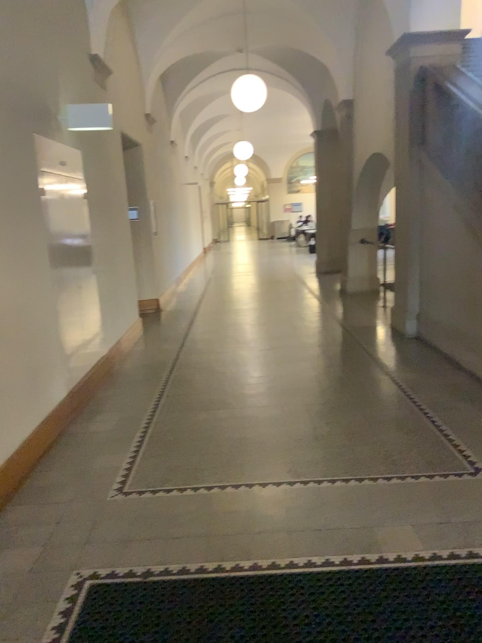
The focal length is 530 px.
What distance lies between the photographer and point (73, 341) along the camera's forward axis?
174 inches

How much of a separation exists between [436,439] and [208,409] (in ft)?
5.67

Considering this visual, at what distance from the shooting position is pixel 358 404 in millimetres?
4188

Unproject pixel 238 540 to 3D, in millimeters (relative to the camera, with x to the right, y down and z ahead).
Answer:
(-7, 1081, 2553)

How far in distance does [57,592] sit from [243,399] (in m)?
2.37

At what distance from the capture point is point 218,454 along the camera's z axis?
3477 mm

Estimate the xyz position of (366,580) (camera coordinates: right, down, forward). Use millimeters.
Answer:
(533, 1118, 2240)

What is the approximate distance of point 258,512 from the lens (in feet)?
9.12

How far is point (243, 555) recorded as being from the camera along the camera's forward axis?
2.44 m

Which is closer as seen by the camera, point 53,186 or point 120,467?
point 120,467

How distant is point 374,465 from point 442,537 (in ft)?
2.45

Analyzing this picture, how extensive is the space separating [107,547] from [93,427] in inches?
61.6

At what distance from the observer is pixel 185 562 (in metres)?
2.41

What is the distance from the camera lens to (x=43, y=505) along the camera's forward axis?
9.71 feet

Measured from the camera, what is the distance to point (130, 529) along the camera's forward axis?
106 inches

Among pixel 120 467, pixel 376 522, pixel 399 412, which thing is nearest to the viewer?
pixel 376 522

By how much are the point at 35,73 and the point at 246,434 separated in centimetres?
304

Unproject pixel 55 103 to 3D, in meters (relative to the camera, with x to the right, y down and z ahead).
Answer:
(-1.51, -1.73, 4.35)

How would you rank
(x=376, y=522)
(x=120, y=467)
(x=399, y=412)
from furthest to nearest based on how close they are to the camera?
(x=399, y=412) > (x=120, y=467) > (x=376, y=522)

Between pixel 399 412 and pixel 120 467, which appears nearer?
pixel 120 467

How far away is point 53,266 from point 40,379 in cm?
89

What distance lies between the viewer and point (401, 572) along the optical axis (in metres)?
2.27
